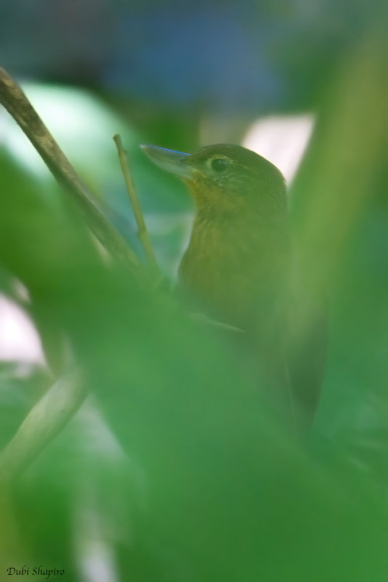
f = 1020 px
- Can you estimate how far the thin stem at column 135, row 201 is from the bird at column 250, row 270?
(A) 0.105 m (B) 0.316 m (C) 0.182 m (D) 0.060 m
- D
